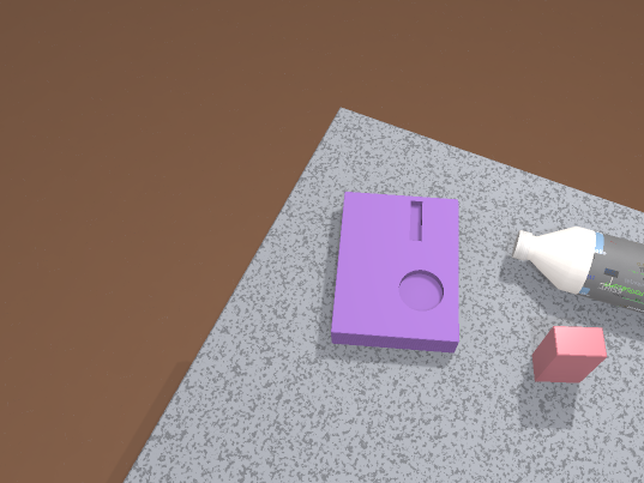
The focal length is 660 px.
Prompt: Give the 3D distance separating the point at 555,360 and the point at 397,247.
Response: 19.1 cm.

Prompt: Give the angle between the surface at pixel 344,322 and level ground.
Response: 0 degrees.

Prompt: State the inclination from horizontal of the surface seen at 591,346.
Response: 0 degrees.

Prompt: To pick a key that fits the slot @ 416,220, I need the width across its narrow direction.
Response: 1.2 cm.

